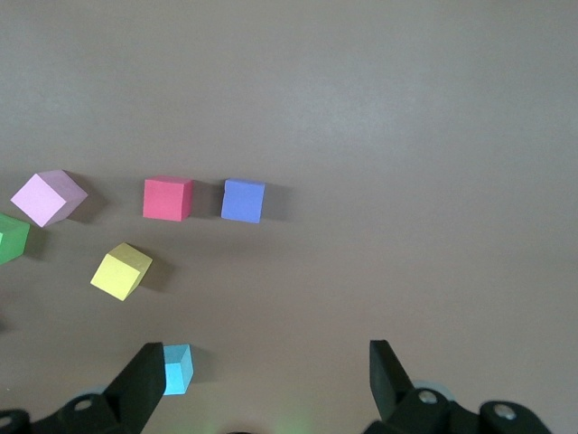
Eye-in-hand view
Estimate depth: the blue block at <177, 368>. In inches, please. 23 inches
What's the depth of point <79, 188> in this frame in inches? 23 inches
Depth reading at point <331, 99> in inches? 22 inches
